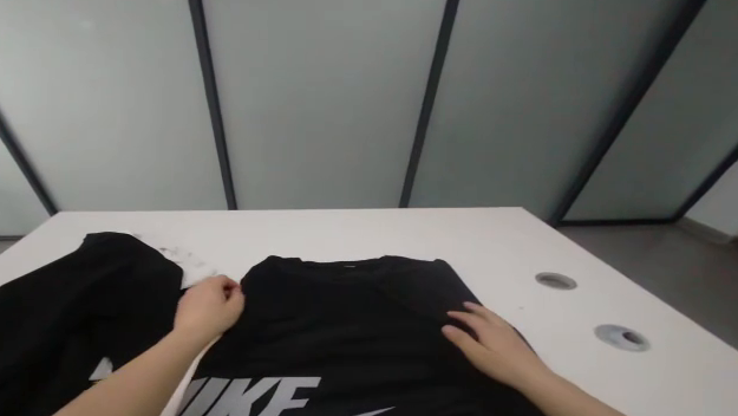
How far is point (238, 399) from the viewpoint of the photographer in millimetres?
347

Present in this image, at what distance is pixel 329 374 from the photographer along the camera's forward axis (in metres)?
0.398

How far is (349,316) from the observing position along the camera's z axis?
20.07 inches

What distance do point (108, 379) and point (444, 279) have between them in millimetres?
540

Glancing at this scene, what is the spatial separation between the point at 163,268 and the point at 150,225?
1.005ft

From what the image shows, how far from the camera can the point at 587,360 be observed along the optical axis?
498mm

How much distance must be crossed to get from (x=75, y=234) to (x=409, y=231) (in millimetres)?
740

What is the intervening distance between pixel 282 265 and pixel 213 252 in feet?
0.528

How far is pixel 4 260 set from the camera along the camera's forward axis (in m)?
0.624

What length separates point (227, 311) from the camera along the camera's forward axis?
1.335ft

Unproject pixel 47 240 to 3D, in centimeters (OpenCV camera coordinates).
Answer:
(-68.0, 7.9, 69.6)

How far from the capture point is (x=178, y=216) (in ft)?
2.848

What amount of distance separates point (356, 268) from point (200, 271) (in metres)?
0.293

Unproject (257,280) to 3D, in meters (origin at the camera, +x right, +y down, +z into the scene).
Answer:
(-0.191, 0.159, 0.595)

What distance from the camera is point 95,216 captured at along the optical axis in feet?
2.864

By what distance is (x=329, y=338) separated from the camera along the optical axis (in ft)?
1.495

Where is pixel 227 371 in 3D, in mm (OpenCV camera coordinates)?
(-174, 263, 388)
